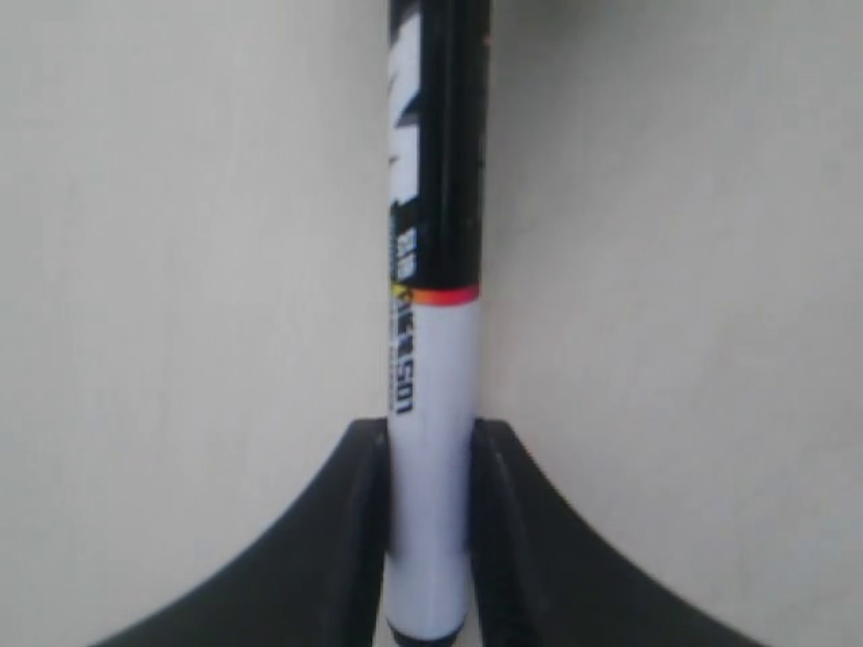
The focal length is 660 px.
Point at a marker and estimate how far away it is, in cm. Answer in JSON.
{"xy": [438, 37], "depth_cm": 8.7}
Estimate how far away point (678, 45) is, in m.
0.096
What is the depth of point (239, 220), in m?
0.153
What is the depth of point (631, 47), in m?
0.100
